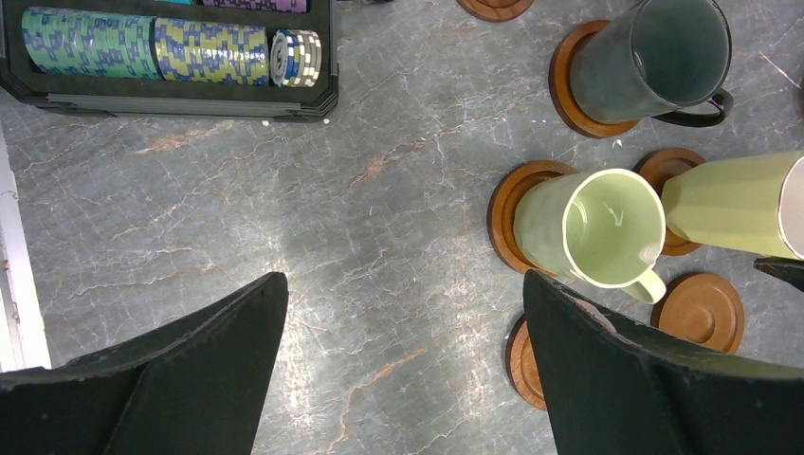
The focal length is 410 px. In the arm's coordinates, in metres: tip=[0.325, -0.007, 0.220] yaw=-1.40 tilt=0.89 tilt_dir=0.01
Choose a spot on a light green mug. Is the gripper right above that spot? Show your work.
Light green mug: at (590, 229)
Going straight down, the gripper lands at: (359, 249)
Error right in the picture ≈ 0.208 m
Error up in the picture ≈ 0.015 m
Picture right, in the arm's axes = (cos(yaw), sin(yaw)) = (cos(-1.40), sin(-1.40)) = (0.170, -0.985)
Picture up, in the arm's axes = (-sin(yaw), cos(yaw)) = (0.985, 0.170)
Move = error right × picture right + error up × picture up = 0.208 × (0.170, -0.985) + 0.015 × (0.985, 0.170) = (0.050, -0.202) m
Goal = tip + move = (0.325, -0.007) + (0.050, -0.202) = (0.375, -0.209) m
Length of the move = √(0.050² + (-0.202)²) = 0.208 m
Lined up (within 0.02 m)? 0.208 ≥ 0.02, so no
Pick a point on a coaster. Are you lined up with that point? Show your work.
Coaster: at (587, 127)
Going straight down, the gripper lands at: (359, 249)
Error right in the picture ≈ 0.214 m
Error up in the picture ≈ 0.111 m
Picture right, in the arm's axes = (cos(yaw), sin(yaw)) = (cos(-1.40), sin(-1.40)) = (0.170, -0.985)
Picture up, in the arm's axes = (-sin(yaw), cos(yaw)) = (0.985, 0.170)
Move = error right × picture right + error up × picture up = 0.214 × (0.170, -0.985) + 0.111 × (0.985, 0.170) = (0.146, -0.192) m
Goal = tip + move = (0.325, -0.007) + (0.146, -0.192) = (0.471, -0.199) m
Length of the move = √(0.146² + (-0.192)²) = 0.241 m
Lined up (within 0.02 m)? 0.241 ≥ 0.02, so no
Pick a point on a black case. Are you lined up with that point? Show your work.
Black case: at (84, 95)
Going straight down, the gripper lands at: (359, 249)
Error right in the picture ≈ -0.181 m
Error up in the picture ≈ 0.106 m
Picture right, in the arm's axes = (cos(yaw), sin(yaw)) = (cos(-1.40), sin(-1.40)) = (0.170, -0.985)
Picture up, in the arm's axes = (-sin(yaw), cos(yaw)) = (0.985, 0.170)
Move = error right × picture right + error up × picture up = -0.181 × (0.170, -0.985) + 0.106 × (0.985, 0.170) = (0.074, 0.196) m
Goal = tip + move = (0.325, -0.007) + (0.074, 0.196) = (0.399, 0.189) m
Length of the move = √(0.074² + 0.196²) = 0.210 m
Lined up (within 0.02 m)? 0.210 ≥ 0.02, so no
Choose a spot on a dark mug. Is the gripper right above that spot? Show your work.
Dark mug: at (629, 85)
Going straight down, the gripper lands at: (359, 249)
Error right in the picture ≈ 0.201 m
Error up in the picture ≈ 0.126 m
Picture right, in the arm's axes = (cos(yaw), sin(yaw)) = (cos(-1.40), sin(-1.40)) = (0.170, -0.985)
Picture up, in the arm's axes = (-sin(yaw), cos(yaw)) = (0.985, 0.170)
Move = error right × picture right + error up × picture up = 0.201 × (0.170, -0.985) + 0.126 × (0.985, 0.170) = (0.158, -0.177) m
Goal = tip + move = (0.325, -0.007) + (0.158, -0.177) = (0.483, -0.184) m
Length of the move = √(0.158² + (-0.177)²) = 0.237 m
Lined up (within 0.02 m)? 0.237 ≥ 0.02, so no
